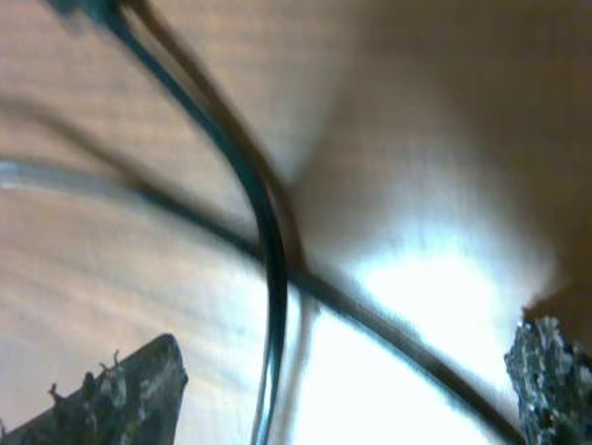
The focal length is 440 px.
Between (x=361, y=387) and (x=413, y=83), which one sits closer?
(x=413, y=83)

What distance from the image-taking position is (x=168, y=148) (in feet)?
0.369

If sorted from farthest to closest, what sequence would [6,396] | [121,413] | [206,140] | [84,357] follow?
1. [6,396]
2. [84,357]
3. [206,140]
4. [121,413]

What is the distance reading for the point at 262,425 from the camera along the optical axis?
136 millimetres

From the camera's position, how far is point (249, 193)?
0.107 metres

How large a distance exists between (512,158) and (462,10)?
2.9 centimetres

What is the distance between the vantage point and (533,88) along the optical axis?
75mm

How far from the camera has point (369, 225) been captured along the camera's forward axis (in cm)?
9.7

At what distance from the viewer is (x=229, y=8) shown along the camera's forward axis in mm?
93

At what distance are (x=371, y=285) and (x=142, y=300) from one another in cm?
7.3

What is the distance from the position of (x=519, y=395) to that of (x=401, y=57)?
79 millimetres

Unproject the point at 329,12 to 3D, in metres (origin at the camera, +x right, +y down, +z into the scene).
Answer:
(0.007, -0.041, 0.085)

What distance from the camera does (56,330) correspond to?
16.1 centimetres

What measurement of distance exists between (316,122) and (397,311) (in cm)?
4.7

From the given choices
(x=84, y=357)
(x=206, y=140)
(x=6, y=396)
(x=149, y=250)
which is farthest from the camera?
(x=6, y=396)

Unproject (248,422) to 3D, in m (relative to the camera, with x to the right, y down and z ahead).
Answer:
(-0.014, 0.061, 0.138)

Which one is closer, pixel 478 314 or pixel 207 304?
pixel 478 314

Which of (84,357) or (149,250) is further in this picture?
(84,357)

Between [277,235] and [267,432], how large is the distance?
0.219 ft

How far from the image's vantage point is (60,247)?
143 mm

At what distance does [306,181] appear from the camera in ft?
0.328

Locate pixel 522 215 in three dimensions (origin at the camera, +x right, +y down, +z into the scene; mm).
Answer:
(45, -1, 83)

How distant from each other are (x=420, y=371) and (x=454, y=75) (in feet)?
0.227
